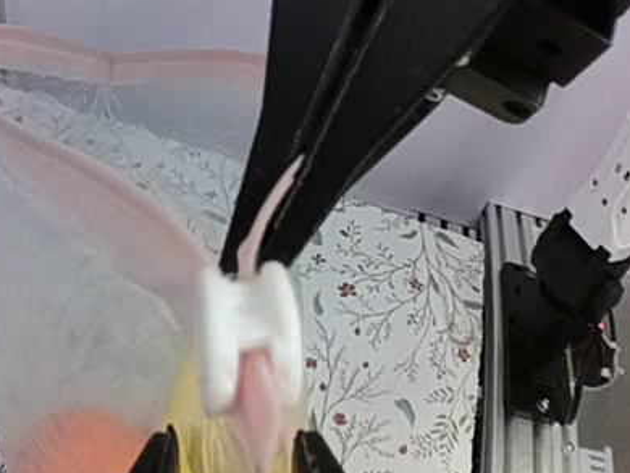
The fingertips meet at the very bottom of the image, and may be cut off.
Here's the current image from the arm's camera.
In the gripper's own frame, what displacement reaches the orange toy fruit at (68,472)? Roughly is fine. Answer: 11 cm left, 23 cm down, 14 cm forward.
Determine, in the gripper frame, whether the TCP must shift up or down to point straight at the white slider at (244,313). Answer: Up.
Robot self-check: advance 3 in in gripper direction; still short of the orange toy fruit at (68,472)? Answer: Yes.
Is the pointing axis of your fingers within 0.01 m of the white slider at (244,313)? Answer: No.
